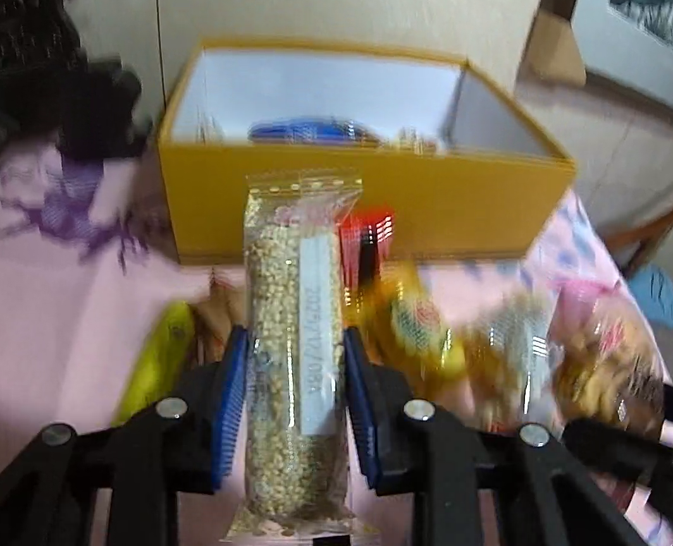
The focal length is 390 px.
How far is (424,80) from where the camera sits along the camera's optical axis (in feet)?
1.389

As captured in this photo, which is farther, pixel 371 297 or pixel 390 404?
pixel 371 297

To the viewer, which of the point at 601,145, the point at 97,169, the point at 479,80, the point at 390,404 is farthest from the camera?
the point at 601,145

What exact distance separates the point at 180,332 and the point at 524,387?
0.227m

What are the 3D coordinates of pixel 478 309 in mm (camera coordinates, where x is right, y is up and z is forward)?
(122, -32, 318)

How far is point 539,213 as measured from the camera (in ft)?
1.001

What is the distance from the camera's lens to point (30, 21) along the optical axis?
8.86 inches

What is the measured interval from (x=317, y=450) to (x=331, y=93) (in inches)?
16.27

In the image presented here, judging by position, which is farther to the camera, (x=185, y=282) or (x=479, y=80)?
(x=479, y=80)

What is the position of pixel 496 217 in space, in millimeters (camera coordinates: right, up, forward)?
(132, 43, 300)

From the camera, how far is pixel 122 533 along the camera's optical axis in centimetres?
4.3

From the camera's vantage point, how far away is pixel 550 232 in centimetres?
40.4

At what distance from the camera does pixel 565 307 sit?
4.92 inches

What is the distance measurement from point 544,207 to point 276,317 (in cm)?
28.2

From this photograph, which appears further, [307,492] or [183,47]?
[183,47]

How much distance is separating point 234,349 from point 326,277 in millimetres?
34

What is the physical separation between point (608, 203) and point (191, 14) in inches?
34.18

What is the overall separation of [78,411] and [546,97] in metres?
0.672

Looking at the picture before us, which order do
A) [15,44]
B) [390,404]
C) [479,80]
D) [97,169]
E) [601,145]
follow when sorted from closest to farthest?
[390,404]
[15,44]
[97,169]
[479,80]
[601,145]

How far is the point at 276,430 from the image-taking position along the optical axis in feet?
0.330

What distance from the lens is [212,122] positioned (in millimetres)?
423

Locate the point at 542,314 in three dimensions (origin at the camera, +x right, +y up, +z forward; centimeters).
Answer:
(15.0, -3.3, 25.5)

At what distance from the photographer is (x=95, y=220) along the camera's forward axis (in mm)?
310
